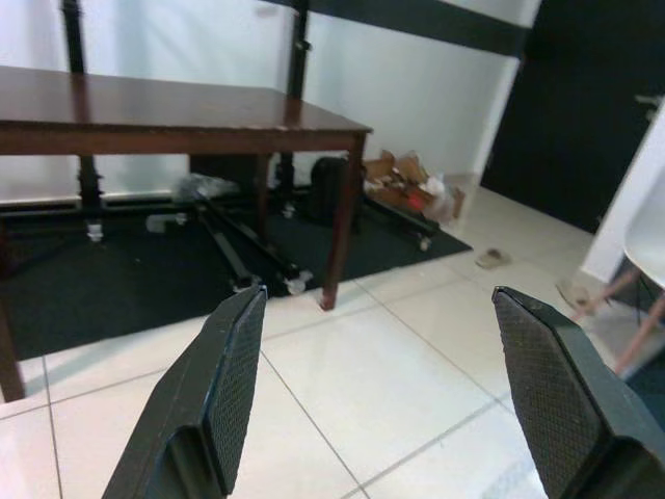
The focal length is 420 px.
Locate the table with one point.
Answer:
[177,108]

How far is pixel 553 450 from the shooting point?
7.9 cm

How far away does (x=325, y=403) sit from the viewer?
1053 millimetres

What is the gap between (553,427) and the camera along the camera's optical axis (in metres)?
0.079

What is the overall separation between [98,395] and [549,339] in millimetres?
1117

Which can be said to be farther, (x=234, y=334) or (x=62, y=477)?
(x=62, y=477)

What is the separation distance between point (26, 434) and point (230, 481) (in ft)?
3.460

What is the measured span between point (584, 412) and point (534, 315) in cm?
2.4

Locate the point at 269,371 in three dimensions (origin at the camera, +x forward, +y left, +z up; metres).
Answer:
(1.122, 0.167, -0.340)

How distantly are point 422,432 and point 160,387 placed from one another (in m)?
1.071

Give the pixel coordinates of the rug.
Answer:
[126,280]

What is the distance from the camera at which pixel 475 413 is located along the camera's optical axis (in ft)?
3.654

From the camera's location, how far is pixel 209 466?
0.071 meters

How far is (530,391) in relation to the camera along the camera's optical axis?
9.0cm

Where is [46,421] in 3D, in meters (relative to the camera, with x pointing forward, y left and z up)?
(0.897, 0.609, -0.379)

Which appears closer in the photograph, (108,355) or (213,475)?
(213,475)

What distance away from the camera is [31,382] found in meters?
0.977

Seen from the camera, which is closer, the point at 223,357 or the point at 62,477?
the point at 223,357

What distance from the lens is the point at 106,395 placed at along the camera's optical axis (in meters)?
0.978
